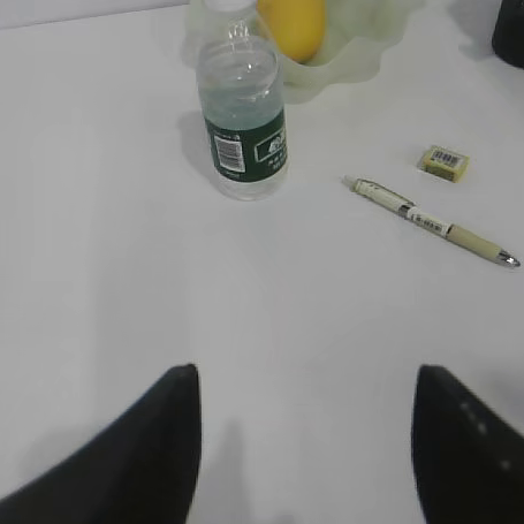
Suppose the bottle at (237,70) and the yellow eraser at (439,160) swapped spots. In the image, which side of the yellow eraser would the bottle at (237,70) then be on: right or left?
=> right
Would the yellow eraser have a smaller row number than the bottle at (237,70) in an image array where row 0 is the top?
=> no
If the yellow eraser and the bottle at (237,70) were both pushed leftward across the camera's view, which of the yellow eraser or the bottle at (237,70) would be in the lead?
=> the bottle
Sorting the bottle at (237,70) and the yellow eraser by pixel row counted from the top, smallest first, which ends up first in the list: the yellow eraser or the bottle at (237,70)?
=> the bottle
